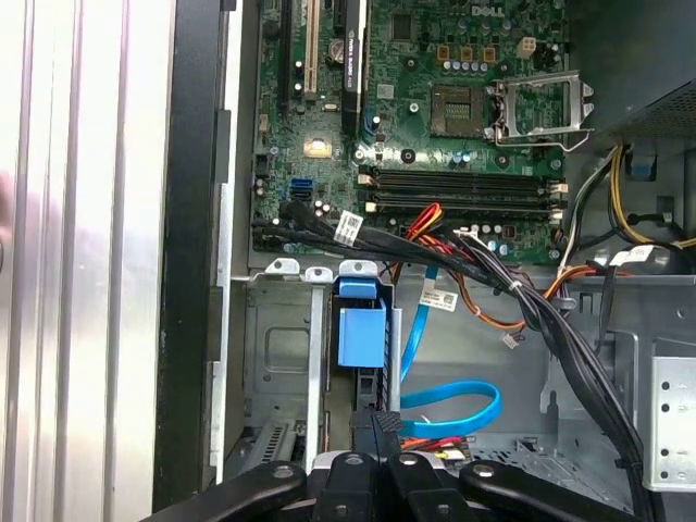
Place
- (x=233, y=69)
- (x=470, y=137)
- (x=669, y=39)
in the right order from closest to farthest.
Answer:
(x=233, y=69), (x=669, y=39), (x=470, y=137)

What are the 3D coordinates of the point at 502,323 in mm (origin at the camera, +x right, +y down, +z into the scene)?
(122, 45, 333)

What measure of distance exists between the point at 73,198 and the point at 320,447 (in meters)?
0.295

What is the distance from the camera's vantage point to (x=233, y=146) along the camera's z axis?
186 millimetres

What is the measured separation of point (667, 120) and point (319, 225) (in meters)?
0.239

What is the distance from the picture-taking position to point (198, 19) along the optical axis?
180 millimetres

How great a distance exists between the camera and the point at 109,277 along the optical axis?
349 mm

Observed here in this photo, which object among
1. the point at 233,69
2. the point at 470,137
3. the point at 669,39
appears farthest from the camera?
the point at 470,137

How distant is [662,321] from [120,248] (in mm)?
379

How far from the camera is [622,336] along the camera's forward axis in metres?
0.264

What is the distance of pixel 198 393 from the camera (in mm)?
176

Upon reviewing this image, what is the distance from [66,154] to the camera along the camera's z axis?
35.1 centimetres

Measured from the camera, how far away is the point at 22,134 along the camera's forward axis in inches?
13.80

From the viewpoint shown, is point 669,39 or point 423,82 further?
point 423,82

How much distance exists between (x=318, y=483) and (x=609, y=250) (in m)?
0.332

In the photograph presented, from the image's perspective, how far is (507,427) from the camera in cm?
35.0

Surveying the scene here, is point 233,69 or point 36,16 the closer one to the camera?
point 233,69

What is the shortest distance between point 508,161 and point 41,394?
1.378ft

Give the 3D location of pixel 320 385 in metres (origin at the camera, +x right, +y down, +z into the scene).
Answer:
(-0.011, 0.055, 0.198)

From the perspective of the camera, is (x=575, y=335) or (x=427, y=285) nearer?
(x=575, y=335)

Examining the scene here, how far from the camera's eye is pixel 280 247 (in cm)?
33.1

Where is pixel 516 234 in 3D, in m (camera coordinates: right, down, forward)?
(0.134, -0.025, 0.339)

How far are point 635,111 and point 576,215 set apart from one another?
9.0 centimetres
